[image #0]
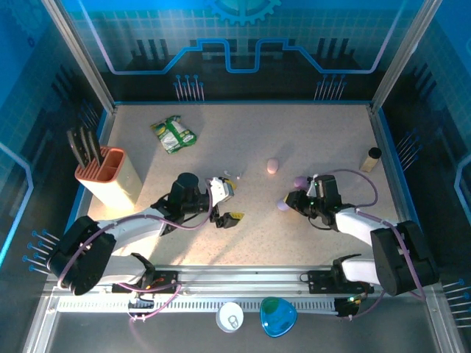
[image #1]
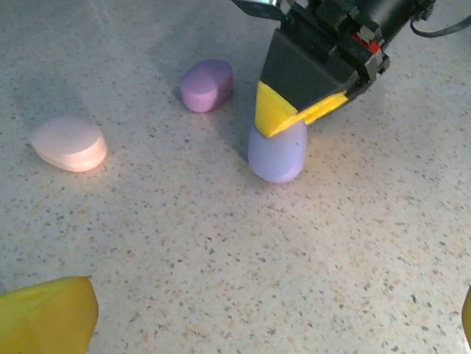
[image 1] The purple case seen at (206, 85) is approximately 57 mm in width.
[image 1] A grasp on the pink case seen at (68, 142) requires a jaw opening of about 57 mm.
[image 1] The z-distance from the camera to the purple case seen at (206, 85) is 326 mm.
